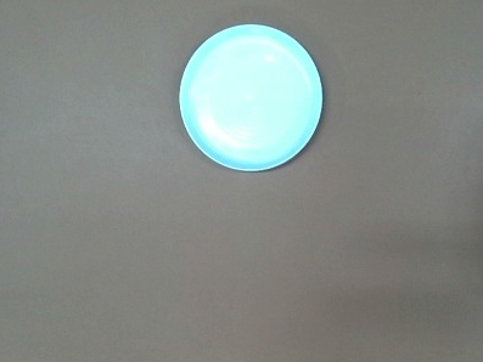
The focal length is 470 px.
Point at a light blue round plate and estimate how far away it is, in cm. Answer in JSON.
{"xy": [250, 92], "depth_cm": 61.9}
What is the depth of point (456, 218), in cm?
64.0
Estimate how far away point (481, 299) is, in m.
0.654
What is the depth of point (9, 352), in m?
0.687
